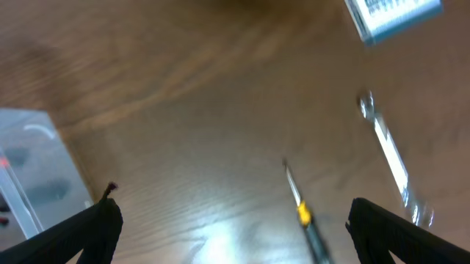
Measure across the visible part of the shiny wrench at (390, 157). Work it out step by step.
True size ≈ 17.7 cm
Endpoints: (359, 98), (428, 227)
Size in the image = √((428 - 359)² + (227 - 98)²) = 146 px
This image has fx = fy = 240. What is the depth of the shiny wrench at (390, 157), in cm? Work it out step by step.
Distance from the camera = focal length × true size / size in the image = 240 × 17.7 / 146 = 29.1 cm
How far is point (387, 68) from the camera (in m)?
0.270
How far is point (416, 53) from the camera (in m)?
0.267
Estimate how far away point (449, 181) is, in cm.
27.7
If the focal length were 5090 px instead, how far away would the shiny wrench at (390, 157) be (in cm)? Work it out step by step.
Distance from the camera = focal length × true size / size in the image = 5090 × 17.7 / 146 = 617.1 cm
